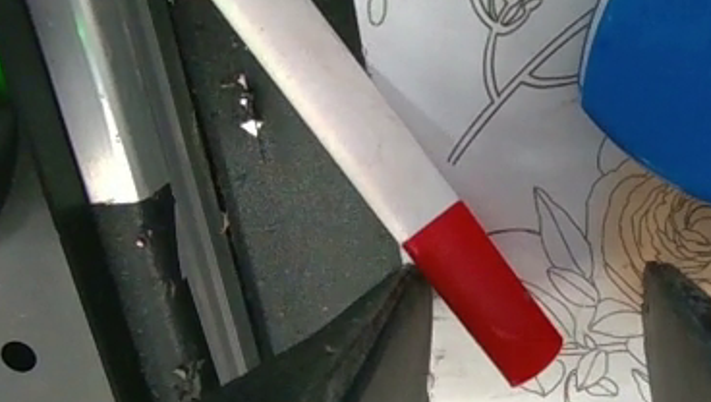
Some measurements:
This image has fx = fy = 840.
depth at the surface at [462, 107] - 0.14 m
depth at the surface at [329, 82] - 0.13 m
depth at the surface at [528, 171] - 0.14 m
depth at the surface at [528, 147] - 0.14 m
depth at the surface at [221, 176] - 0.17 m
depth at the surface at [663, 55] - 0.11 m
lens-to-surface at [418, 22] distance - 0.14 m
